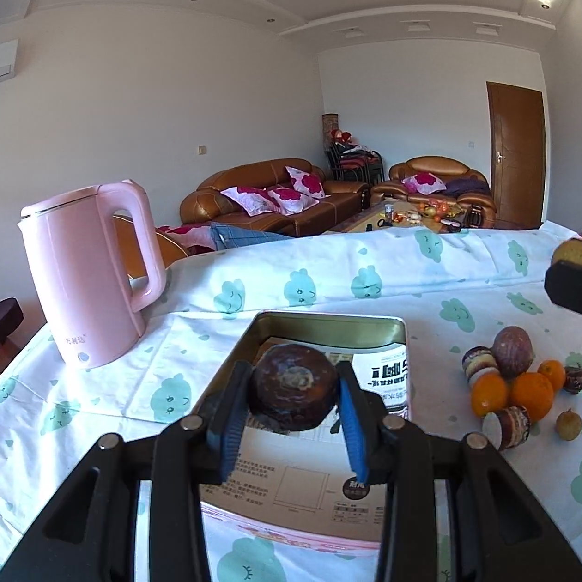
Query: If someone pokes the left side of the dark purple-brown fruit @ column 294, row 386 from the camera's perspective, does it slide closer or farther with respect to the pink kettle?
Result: farther
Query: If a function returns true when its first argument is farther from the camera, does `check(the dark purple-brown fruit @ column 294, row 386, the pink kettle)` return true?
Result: no
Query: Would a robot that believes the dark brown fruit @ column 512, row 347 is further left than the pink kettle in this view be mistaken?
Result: yes
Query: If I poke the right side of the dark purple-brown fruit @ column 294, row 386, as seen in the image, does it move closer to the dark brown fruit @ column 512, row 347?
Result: no
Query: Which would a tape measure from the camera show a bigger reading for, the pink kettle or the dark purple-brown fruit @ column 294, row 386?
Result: the pink kettle
